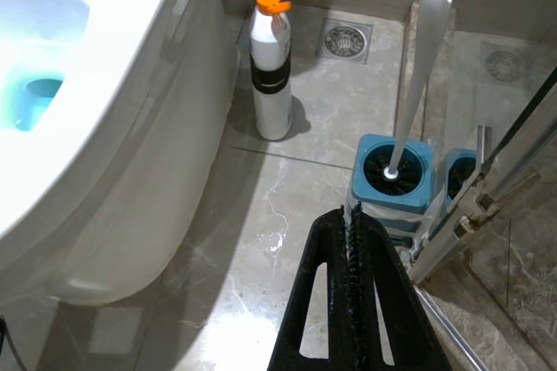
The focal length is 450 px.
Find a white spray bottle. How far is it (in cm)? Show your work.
Location: (272, 91)
Endpoints: (251, 67), (290, 67)
Apparent size = 290 − 251 = 39 px
Actual size ≈ 5.6 cm
Depth = focal length × actual size / apparent size = 450 × 5.6 / 39 = 64.6 cm
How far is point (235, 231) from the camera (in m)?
0.751
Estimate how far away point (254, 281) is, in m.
0.723
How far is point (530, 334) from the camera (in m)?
0.676
